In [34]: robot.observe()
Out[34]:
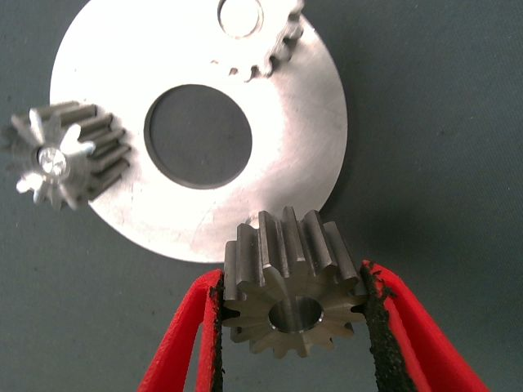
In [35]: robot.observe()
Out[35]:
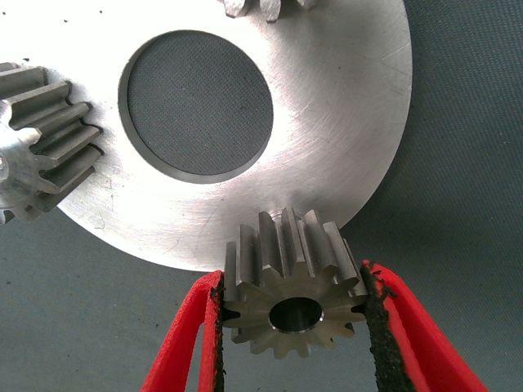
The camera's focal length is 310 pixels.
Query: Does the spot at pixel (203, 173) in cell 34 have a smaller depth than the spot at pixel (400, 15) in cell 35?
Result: No
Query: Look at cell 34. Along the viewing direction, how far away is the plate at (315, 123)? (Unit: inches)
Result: 5.6 inches
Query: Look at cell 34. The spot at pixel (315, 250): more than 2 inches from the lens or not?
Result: Yes
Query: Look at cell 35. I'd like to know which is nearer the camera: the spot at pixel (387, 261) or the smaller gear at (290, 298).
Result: The smaller gear at (290, 298)
